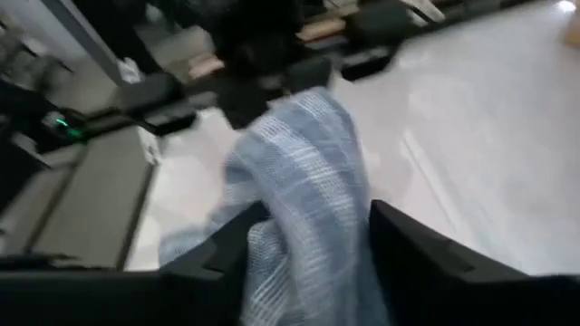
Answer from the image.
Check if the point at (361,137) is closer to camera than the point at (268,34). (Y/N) N
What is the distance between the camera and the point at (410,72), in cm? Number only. 41.0
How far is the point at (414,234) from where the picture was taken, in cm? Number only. 7.6
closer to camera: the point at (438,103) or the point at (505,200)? point at (505,200)
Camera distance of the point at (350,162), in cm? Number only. 10.3
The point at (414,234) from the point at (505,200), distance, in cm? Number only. 24.2
